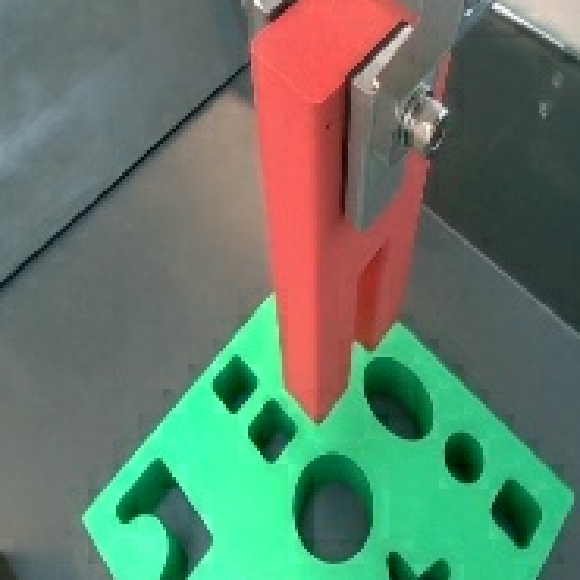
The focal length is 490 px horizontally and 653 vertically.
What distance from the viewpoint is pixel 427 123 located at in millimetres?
112

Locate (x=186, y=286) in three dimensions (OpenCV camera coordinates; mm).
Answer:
(-96, -3, 461)

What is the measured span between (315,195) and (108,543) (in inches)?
10.82

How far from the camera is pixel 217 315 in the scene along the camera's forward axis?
44.6 cm

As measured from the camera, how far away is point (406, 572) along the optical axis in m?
0.311

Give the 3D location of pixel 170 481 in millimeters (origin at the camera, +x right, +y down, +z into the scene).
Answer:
(-90, 108, 376)

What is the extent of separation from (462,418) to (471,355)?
0.272ft

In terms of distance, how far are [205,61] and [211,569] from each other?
410 mm

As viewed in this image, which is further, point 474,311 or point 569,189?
point 474,311

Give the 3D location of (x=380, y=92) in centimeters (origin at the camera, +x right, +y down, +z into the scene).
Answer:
(2.0, -3.3, 10.6)

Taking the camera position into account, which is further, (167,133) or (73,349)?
(167,133)

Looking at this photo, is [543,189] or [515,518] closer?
[515,518]

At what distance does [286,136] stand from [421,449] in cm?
25.7

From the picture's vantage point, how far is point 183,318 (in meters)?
0.448

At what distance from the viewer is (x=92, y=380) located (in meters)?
0.429

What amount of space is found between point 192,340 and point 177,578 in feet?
0.493

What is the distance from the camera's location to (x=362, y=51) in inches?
4.35

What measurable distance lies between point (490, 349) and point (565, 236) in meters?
0.091

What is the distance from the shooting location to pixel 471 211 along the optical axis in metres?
0.442

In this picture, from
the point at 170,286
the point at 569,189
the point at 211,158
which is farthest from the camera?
the point at 211,158

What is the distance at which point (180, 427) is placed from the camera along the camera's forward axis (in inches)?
13.92

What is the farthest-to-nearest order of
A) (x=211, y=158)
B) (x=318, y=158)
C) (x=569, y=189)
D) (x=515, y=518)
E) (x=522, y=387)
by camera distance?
(x=211, y=158), (x=522, y=387), (x=569, y=189), (x=515, y=518), (x=318, y=158)

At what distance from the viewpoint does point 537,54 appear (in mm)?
343
